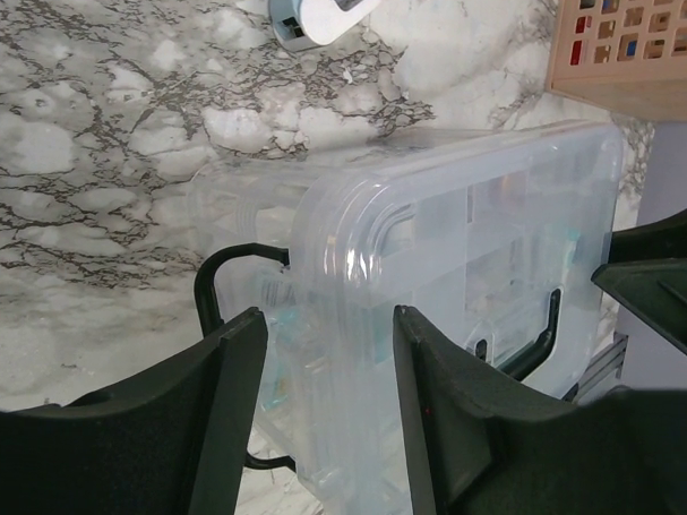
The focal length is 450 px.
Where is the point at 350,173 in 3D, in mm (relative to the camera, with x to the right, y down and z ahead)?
(2, -27, 144)

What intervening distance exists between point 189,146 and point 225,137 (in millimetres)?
20

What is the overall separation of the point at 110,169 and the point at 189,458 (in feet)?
0.55

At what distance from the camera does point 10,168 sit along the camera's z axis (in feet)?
0.59

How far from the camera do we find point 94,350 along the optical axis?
0.21 meters

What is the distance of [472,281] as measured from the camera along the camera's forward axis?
18.2 centimetres

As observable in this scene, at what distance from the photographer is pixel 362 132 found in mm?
295

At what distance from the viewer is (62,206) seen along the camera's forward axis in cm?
19.3

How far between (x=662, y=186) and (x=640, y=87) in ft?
1.33

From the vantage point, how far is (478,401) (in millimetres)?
70

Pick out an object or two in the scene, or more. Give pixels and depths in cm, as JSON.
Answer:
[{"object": "kit", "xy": [481, 209], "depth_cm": 17.5}]

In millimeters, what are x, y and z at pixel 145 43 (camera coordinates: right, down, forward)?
(-89, -96, 200)

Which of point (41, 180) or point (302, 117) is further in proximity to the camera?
point (302, 117)

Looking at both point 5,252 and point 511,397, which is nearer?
point 511,397

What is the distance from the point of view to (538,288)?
223 millimetres

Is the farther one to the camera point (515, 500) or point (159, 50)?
point (159, 50)

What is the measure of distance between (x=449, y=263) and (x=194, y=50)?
15.9cm

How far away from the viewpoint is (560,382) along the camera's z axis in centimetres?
27.3
